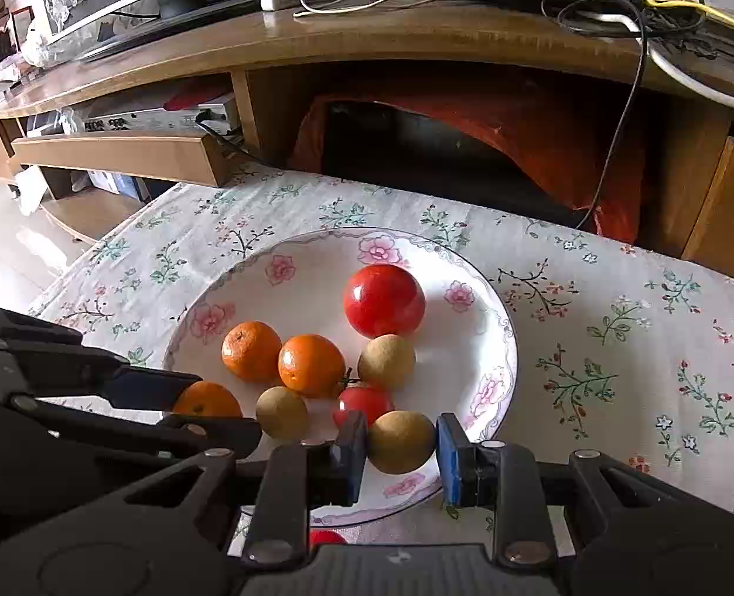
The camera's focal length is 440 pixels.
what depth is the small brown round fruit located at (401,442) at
About 0.130 meters from the camera.
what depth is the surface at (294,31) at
About 0.315 meters from the camera.
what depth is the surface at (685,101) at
About 0.301 meters from the camera.
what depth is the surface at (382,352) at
About 0.212 meters from the camera.
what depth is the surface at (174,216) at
About 0.383 meters from the camera.
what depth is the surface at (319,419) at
About 0.212 meters from the camera.
